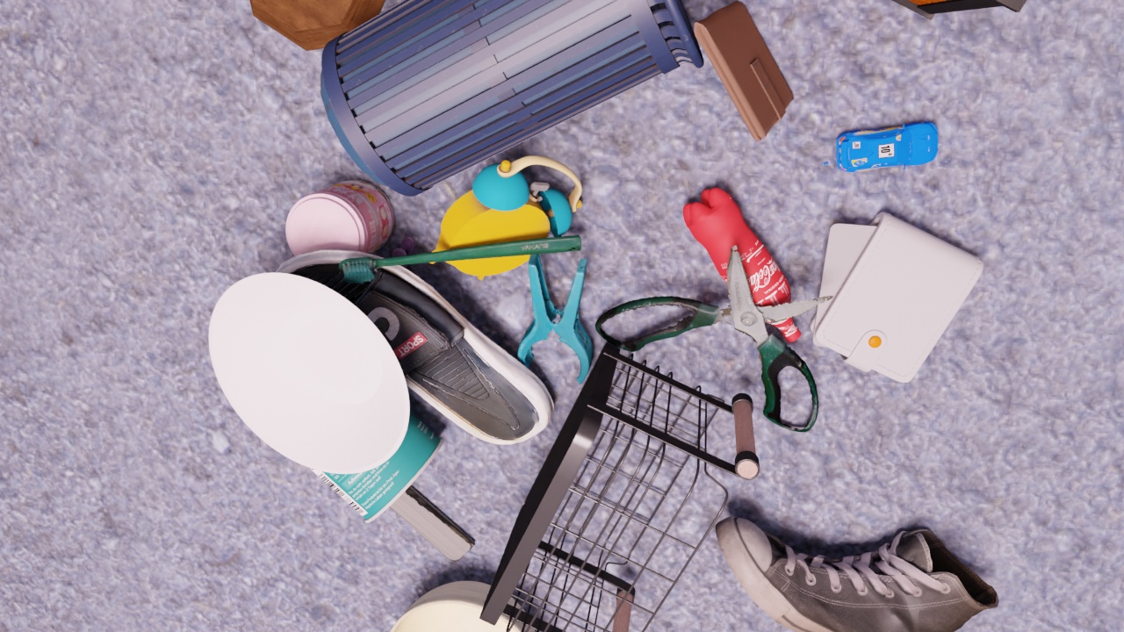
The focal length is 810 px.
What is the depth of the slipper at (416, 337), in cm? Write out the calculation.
Edge pixels: (318, 251), (536, 435)
Real size parallel to the image plane ~ 23.6 cm
Size in pixels = sqrt((536 - 318)**2 + (435 - 251)**2) = 285 px
Depth = focal length * real size / size in pixels = 810 * 23.6 / 285 = 67.1 cm
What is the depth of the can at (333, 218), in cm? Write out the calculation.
Edge pixels: (286, 219), (394, 215)
Real size parallel to the image plane ~ 9.0 cm
Size in pixels = sqrt((394 - 286)**2 + (219 - 215)**2) = 108 px
Depth = focal length * real size / size in pixels = 810 * 9.0 / 108 = 67.5 cm
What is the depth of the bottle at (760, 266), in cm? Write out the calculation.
Edge pixels: (699, 198), (796, 341)
Real size parallel to the image plane ~ 13.8 cm
Size in pixels = sqrt((796 - 699)**2 + (341 - 198)**2) = 173 px
Depth = focal length * real size / size in pixels = 810 * 13.8 / 173 = 64.6 cm
